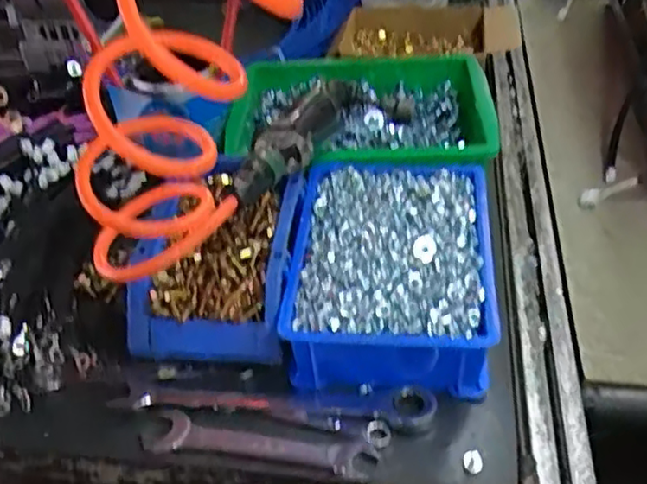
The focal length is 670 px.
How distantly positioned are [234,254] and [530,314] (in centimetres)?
24.3

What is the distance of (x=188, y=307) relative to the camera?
50.0cm

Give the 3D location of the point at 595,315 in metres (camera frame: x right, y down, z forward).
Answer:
(0.218, 0.059, 0.538)

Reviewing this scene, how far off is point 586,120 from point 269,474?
1.752 feet

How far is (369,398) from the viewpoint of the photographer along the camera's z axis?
0.49 meters

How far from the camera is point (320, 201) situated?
537mm

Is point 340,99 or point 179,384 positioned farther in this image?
point 340,99

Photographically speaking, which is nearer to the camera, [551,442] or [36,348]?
[551,442]

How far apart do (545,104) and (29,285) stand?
0.57 metres

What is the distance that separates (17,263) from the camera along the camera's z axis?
0.59 meters

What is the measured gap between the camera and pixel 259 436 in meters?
0.46

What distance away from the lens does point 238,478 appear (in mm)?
443

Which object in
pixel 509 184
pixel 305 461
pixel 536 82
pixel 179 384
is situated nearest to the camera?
pixel 305 461

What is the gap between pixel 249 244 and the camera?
51.4 centimetres

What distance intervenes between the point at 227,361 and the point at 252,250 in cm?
8.4

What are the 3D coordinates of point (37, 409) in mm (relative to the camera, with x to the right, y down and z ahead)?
(-209, 122, 490)

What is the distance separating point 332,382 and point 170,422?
0.12m

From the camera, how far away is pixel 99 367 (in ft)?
1.67

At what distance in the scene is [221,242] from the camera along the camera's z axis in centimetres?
52.0

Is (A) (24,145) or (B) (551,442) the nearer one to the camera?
(B) (551,442)

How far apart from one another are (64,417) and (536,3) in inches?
33.19

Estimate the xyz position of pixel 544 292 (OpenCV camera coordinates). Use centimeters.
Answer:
(18.4, 4.2, 55.8)

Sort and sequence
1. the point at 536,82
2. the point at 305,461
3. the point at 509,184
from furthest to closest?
the point at 536,82
the point at 509,184
the point at 305,461
